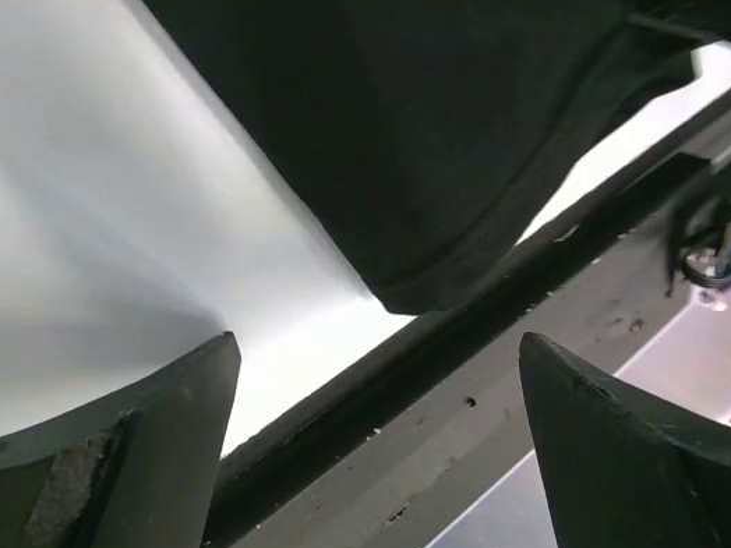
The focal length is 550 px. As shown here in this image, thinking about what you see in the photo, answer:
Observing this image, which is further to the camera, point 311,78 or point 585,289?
point 585,289

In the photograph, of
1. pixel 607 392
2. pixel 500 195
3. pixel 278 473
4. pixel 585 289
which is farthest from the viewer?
pixel 585 289

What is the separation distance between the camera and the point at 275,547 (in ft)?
0.697

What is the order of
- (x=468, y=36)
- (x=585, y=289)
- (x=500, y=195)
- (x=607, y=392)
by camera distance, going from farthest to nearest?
1. (x=585, y=289)
2. (x=500, y=195)
3. (x=468, y=36)
4. (x=607, y=392)

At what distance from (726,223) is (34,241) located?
35.3 centimetres

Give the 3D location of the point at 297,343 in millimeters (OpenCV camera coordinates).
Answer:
(-21, 22, 170)

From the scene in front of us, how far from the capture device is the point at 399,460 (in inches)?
9.34

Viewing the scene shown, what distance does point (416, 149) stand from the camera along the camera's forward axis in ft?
0.459

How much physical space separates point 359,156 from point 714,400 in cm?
62.9

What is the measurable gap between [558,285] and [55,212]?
209 mm

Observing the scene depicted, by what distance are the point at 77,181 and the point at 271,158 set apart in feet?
0.140

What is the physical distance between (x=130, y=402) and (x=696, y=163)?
0.304 m

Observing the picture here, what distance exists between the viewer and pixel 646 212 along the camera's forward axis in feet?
0.889

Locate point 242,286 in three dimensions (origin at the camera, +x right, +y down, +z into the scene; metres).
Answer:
(-0.033, 0.003, 0.148)

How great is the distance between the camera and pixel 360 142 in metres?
0.133

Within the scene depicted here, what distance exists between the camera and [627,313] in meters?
0.308

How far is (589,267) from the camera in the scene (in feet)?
0.849

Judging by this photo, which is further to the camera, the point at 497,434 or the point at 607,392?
the point at 497,434

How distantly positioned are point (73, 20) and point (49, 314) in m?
0.061

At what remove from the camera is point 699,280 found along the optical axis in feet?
1.082

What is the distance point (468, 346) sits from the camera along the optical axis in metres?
0.236

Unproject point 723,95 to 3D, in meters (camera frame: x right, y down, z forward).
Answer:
(0.197, -0.098, 0.292)

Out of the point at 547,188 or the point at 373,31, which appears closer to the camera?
the point at 373,31
